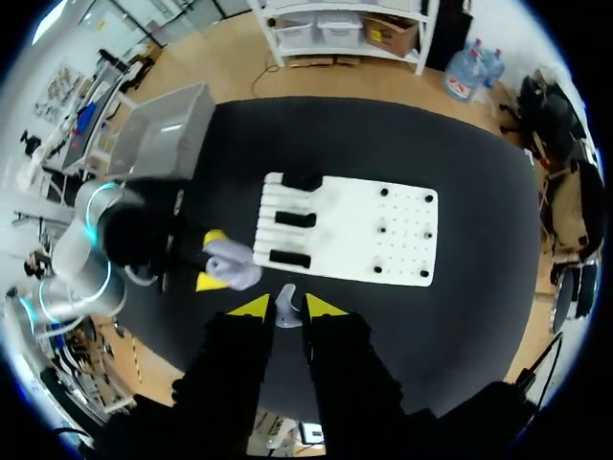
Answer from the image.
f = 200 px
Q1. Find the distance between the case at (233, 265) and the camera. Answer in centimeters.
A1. 17.5 centimeters

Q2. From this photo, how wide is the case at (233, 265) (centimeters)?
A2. 5.9 centimeters

